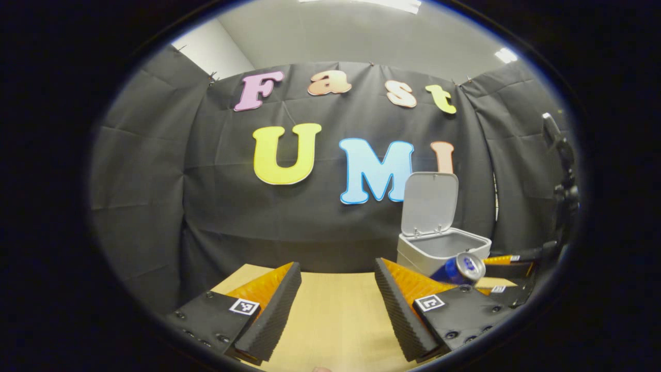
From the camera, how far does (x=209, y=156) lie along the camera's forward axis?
0.702 m

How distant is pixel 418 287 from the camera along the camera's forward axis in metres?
0.082

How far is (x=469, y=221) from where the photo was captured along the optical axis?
656mm

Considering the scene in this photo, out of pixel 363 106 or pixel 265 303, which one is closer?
pixel 265 303

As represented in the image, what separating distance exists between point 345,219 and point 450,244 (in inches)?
17.54

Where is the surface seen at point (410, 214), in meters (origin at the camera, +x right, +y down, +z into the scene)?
(0.232, 0.077, 0.436)

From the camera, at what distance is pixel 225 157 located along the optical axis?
0.706m

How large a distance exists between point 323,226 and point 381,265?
58.4cm

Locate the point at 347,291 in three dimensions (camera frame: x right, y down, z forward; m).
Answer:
(0.067, 0.448, 0.532)

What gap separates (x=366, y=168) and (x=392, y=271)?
0.619m

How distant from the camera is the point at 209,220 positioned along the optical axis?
2.269 feet

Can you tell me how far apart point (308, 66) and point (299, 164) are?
0.734 metres

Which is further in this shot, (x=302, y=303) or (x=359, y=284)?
(x=359, y=284)

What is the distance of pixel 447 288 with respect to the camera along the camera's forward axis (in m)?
0.070

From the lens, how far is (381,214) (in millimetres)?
698

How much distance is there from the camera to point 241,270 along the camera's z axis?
63.4cm

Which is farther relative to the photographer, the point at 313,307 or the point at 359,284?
the point at 359,284
